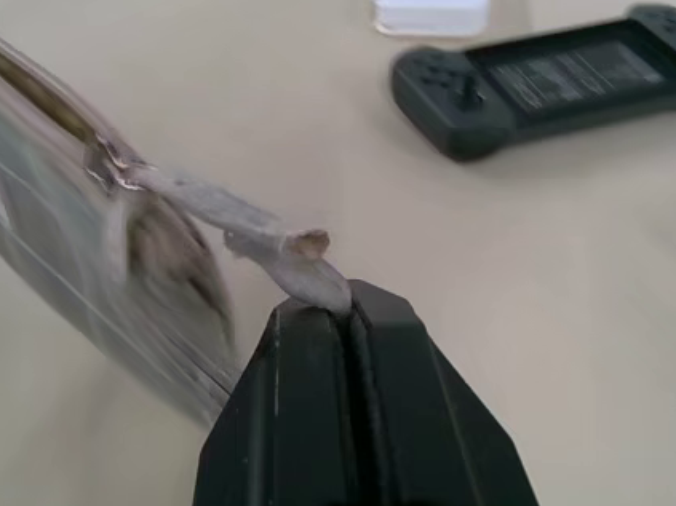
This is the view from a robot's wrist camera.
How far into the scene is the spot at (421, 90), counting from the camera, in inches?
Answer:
~15.4 in
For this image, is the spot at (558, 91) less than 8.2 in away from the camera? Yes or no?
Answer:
no
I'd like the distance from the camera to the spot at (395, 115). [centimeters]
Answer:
~42.5 cm
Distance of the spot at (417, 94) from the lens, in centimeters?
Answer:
~39.1 cm
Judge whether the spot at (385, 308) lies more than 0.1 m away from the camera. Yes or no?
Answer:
no
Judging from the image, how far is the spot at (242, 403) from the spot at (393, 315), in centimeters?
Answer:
~2.2 cm
